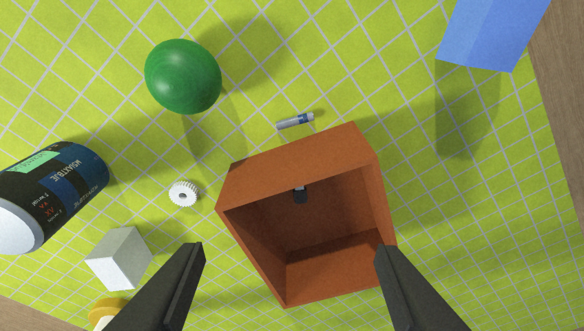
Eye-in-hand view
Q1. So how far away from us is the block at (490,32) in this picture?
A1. 8.1 inches

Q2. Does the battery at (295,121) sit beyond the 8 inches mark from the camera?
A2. yes

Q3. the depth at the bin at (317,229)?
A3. 14.8 inches

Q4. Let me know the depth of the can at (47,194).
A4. 9.3 inches

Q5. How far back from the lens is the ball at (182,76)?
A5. 8.0 inches

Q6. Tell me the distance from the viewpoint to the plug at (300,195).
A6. 13.0 inches

